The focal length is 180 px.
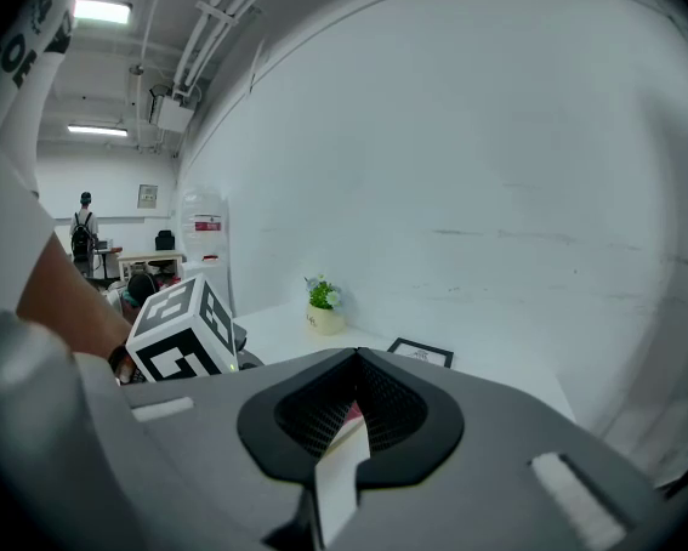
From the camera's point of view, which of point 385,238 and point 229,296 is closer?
point 385,238

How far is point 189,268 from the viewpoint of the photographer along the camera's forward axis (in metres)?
0.928

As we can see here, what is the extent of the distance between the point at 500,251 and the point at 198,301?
1.594 ft

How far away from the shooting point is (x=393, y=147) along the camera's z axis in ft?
1.356

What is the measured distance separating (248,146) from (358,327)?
1176 mm

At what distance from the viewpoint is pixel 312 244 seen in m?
0.637

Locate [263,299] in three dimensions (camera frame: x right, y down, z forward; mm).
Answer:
(-403, 122, 893)

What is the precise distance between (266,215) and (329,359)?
0.851 metres

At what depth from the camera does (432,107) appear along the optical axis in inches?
12.91

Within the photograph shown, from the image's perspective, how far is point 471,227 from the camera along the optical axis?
13.44 inches

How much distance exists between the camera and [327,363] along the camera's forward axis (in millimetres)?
92

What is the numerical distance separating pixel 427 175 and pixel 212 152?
204.0 cm

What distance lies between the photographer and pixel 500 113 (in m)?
0.237

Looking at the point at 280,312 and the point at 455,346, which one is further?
the point at 280,312

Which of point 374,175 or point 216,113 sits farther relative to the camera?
point 216,113

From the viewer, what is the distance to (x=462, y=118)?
0.964ft

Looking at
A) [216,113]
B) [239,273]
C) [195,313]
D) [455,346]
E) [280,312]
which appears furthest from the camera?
[216,113]

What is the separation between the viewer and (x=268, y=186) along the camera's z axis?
772 millimetres

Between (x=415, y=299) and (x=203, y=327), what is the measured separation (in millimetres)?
437

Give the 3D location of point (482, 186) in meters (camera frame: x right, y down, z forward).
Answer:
(0.304, -0.193, 0.309)

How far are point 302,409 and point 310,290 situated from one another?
425 mm

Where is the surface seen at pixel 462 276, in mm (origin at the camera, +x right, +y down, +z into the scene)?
(270, 5, 369)

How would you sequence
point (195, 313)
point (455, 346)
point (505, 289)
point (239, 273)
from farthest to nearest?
point (239, 273) > point (455, 346) > point (505, 289) > point (195, 313)
